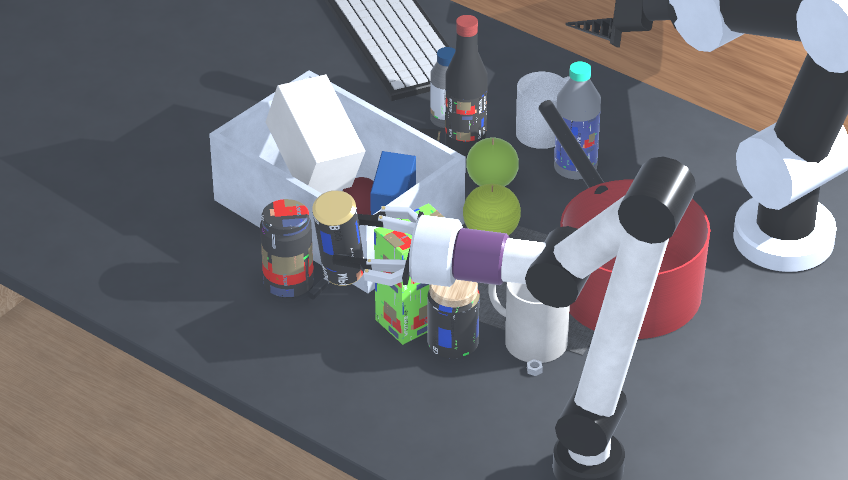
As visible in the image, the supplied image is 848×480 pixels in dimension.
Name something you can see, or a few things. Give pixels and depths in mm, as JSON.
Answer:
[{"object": "can", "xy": [337, 235], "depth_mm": 2972}, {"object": "mug", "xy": [529, 111], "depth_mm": 3558}]

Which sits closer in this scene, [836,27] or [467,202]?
[836,27]

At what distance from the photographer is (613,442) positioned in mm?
3085

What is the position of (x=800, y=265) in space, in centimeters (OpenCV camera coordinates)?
(51.8, 3.5, 337.5)

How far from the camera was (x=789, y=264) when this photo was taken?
132.74 inches

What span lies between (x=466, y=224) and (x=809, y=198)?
473 mm

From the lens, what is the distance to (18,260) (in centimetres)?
340.7

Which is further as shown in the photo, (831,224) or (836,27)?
(831,224)

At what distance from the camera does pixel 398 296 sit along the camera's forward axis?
3224 millimetres

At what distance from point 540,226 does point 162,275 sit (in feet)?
1.754

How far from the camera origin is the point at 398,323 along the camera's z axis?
10.683ft

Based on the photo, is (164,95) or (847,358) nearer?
(847,358)

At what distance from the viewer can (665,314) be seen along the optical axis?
10.698 ft

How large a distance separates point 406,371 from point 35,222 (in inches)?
23.97

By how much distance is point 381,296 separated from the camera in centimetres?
326.6

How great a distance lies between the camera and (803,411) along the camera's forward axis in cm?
317.7

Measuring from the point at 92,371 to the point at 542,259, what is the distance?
1.400m

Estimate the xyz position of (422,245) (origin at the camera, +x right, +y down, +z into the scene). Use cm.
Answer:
(-0.2, 0.7, 296.1)
